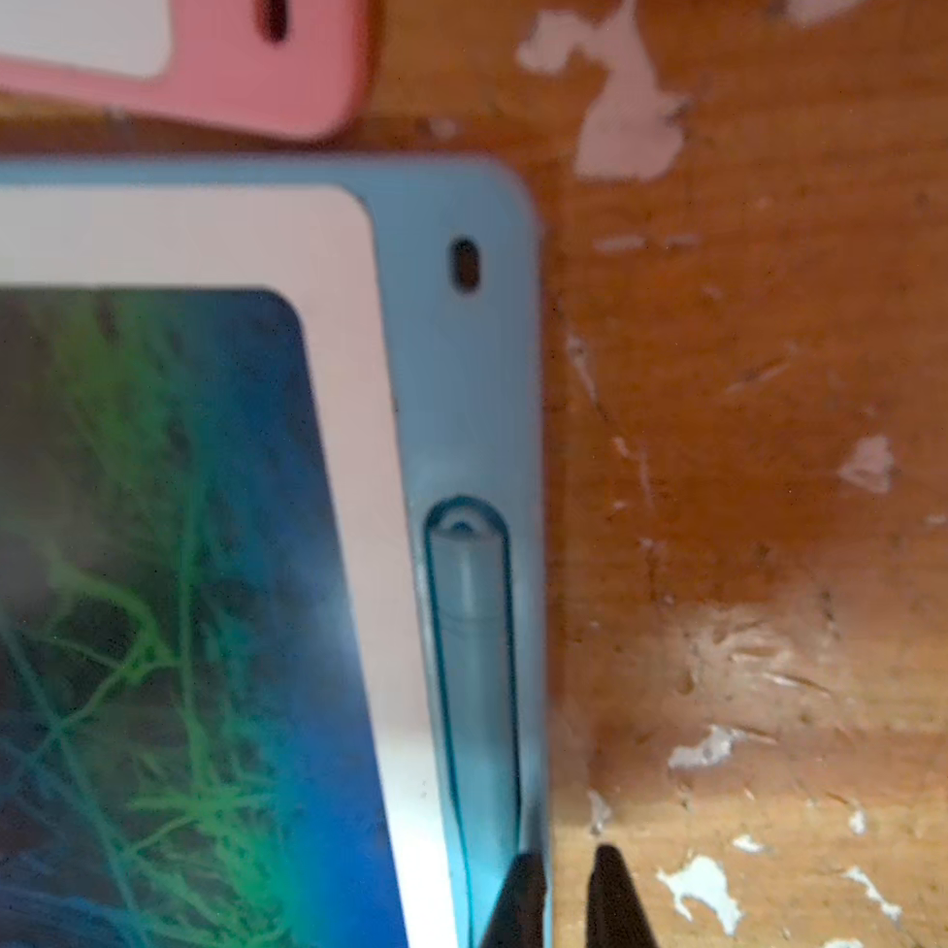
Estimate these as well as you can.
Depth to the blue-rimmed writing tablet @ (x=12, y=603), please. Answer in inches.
3.4in.
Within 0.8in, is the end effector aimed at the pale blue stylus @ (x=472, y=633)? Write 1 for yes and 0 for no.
0
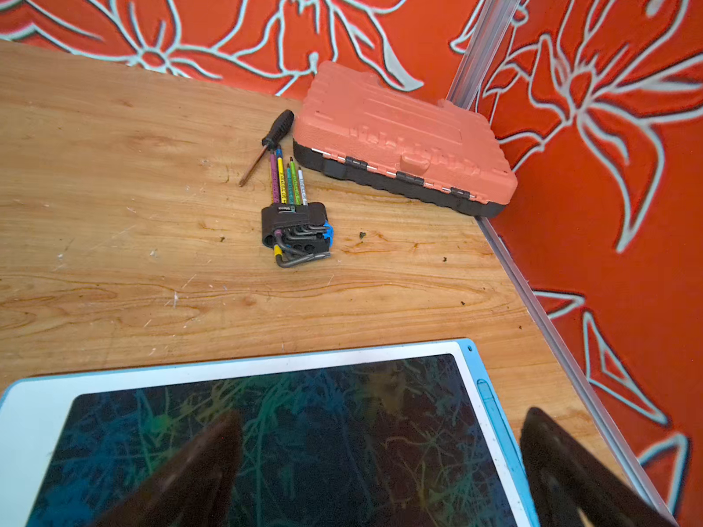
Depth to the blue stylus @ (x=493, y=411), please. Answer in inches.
8.4in.
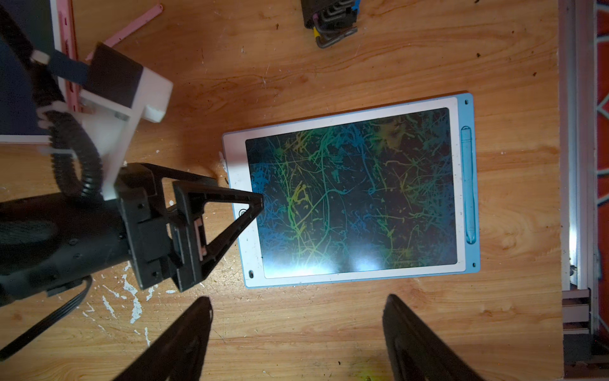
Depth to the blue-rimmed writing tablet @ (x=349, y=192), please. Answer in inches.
10.0in.
